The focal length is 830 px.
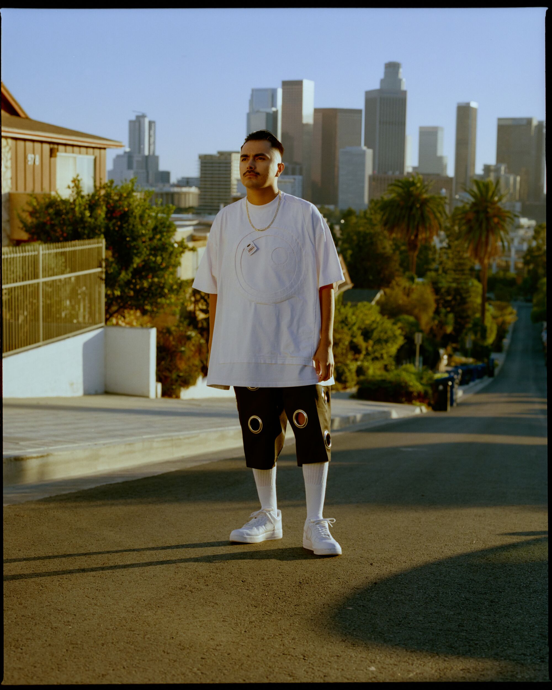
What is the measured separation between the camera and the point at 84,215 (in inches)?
643

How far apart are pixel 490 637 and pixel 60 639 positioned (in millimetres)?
1627

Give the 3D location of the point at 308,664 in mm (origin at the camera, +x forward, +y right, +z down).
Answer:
(2879, 112, 1114)

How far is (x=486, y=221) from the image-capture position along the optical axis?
6481 centimetres

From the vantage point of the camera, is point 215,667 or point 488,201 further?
point 488,201

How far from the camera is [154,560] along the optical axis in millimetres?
4156

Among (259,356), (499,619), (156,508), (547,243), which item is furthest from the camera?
(156,508)

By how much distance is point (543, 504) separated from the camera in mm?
6195

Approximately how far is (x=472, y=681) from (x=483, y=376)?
66937 millimetres

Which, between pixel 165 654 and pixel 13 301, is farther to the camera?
pixel 13 301

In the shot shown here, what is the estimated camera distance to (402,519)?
532cm

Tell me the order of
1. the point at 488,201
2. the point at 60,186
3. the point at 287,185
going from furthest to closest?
the point at 488,201
the point at 287,185
the point at 60,186

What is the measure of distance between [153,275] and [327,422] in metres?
12.9

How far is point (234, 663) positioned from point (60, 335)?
1103 cm

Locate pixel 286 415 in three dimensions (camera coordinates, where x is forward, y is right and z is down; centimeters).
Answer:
(444, 6, 38)

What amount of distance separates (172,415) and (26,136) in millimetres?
11536

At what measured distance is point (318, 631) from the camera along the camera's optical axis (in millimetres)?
3189

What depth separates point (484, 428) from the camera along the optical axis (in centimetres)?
1802

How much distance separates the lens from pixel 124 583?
3.78 m

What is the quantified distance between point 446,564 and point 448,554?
0.22m

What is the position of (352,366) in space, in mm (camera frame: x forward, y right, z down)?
(32469, 3000, 841)

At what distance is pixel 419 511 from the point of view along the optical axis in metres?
5.68

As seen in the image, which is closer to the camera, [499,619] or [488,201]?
[499,619]
